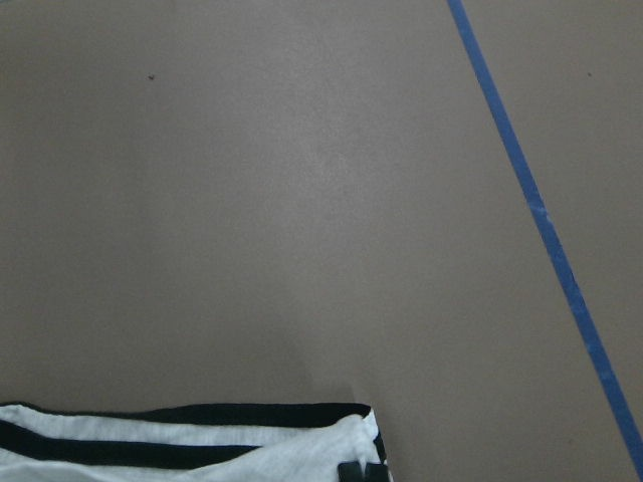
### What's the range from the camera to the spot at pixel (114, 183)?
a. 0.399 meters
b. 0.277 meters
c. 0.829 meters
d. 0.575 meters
b

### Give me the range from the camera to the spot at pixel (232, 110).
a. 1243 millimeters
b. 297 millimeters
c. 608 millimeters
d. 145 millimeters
b

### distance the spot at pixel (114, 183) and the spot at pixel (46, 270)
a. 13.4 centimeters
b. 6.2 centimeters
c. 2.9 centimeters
b

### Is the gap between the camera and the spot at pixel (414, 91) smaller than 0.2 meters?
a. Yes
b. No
b

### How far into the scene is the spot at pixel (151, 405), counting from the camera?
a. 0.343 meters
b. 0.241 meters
b

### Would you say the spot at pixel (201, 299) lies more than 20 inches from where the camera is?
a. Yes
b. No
b

